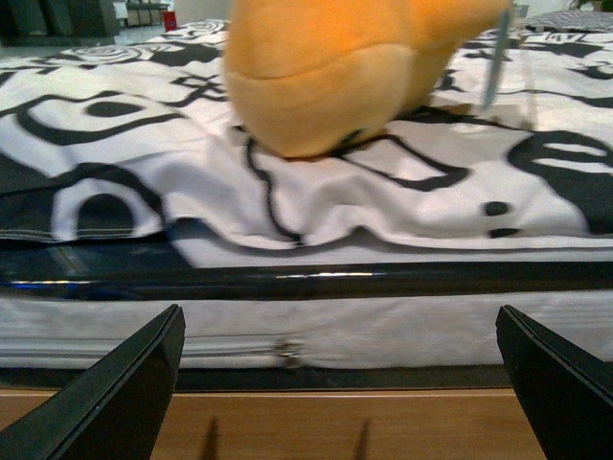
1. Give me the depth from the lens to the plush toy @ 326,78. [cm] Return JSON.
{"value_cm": 18.6}
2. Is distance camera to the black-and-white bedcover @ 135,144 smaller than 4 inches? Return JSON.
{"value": false}
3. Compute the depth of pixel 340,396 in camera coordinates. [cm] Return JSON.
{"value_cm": 22.2}
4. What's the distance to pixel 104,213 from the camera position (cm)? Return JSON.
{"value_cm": 19.6}
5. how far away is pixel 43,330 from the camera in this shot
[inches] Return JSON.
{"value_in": 8.3}
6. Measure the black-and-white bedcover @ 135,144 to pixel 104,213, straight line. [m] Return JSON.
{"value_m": 0.043}
